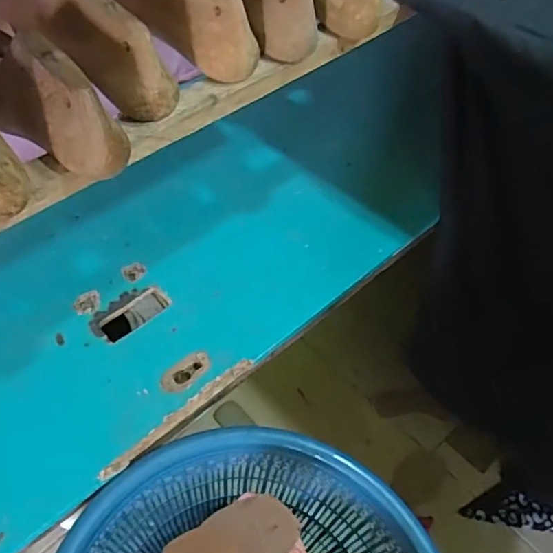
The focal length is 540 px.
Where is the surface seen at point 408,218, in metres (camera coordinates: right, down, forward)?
(0.179, -0.079, 0.748)

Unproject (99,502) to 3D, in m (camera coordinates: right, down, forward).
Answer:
(-0.175, 0.223, 0.510)

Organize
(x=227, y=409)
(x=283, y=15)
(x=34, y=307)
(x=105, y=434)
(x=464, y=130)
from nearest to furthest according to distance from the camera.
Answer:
(x=283, y=15), (x=105, y=434), (x=34, y=307), (x=464, y=130), (x=227, y=409)

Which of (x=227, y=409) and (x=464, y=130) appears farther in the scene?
(x=227, y=409)

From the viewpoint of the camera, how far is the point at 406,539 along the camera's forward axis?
54.0 cm

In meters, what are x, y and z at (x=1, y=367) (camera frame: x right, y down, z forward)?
(-0.303, 0.100, 0.566)

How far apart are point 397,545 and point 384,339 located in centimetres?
69.9

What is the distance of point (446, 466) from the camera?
1156 millimetres

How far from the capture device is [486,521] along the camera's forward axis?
1.097 metres

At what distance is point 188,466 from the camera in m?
0.577

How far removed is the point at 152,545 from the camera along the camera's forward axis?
23.89 inches

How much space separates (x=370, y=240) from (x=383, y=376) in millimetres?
617

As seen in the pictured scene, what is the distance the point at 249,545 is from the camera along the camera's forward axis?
1.889 feet

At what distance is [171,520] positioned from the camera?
62.3 cm

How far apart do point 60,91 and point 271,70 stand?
0.685ft

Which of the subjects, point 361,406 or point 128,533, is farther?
point 361,406

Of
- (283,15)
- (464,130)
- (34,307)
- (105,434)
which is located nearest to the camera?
(283,15)

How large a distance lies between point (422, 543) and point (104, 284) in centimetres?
44.8

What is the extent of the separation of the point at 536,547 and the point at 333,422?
453 millimetres

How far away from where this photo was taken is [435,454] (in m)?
1.167

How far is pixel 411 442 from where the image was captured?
1.174 m

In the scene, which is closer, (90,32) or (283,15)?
(90,32)

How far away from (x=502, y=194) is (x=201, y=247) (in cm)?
40.0
